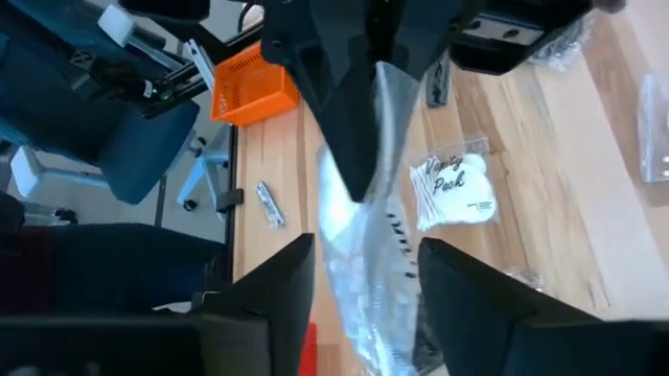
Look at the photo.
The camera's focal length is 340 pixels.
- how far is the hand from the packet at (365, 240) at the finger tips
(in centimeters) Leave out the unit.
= 0.2
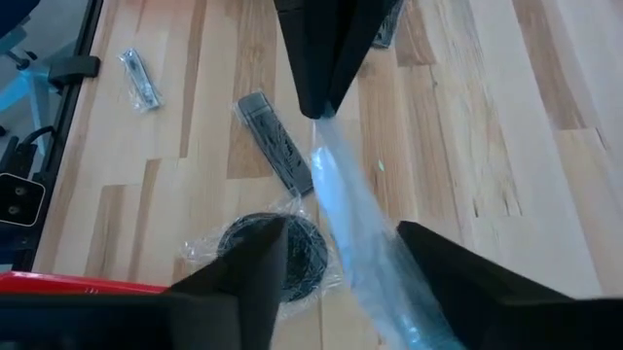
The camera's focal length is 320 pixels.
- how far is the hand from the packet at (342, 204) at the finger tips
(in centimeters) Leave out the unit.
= 1.1
